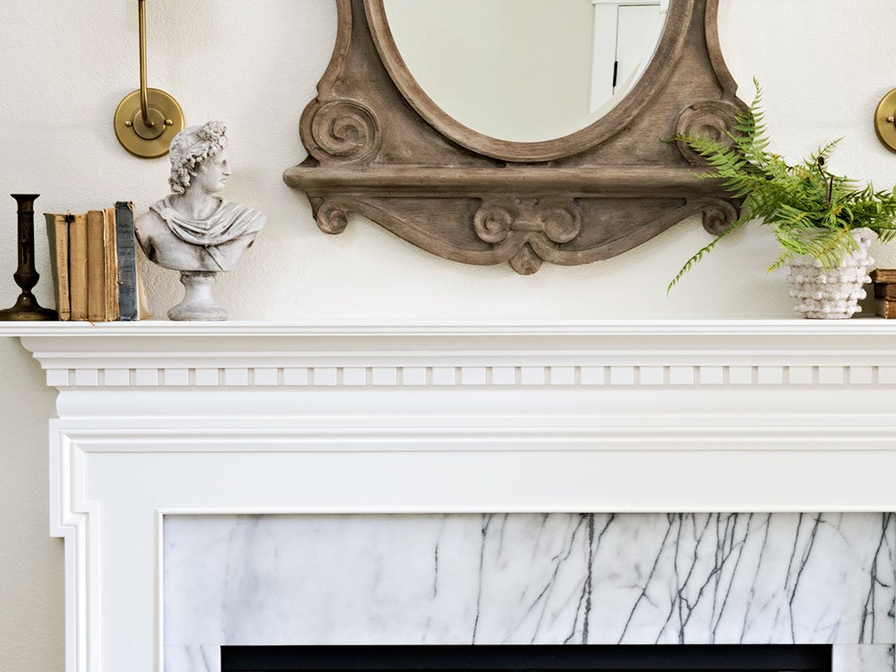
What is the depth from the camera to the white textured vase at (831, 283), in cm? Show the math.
Edge pixels: (854, 230), (854, 314)
Real span across the view ≈ 14.0 cm
Apparent span = 314 − 230 = 84 px
Focal length ≈ 1330 px
Distance = focal length × real span / apparent span = 1330 × 14.0 / 84 = 221.7 cm
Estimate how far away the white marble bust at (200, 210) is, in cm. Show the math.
Edge pixels: (220, 122), (173, 320)
Real span across the view ≈ 34.0 cm
Apparent span = √((220 − 173)² + (320 − 122)²) = 204 px
Distance = focal length × real span / apparent span = 1330 × 34.0 / 204 = 221.7 cm
